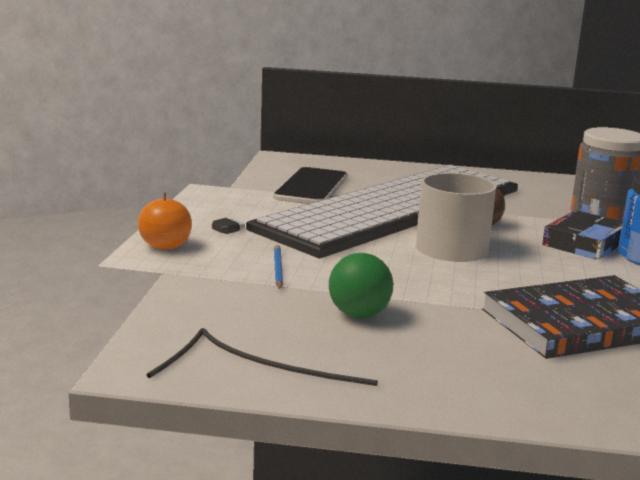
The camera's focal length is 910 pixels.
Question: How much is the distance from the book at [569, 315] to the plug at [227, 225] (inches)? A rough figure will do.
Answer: 17in

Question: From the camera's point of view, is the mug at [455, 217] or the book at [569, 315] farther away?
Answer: the mug

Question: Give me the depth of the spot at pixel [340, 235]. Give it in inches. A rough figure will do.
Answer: 44in

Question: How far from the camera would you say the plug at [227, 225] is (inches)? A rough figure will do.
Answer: 45in

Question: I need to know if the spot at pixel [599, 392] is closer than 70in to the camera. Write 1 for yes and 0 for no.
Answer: 1

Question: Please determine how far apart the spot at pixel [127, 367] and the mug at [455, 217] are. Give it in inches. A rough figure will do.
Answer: 17in

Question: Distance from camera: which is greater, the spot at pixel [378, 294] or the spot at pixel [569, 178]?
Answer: the spot at pixel [569, 178]

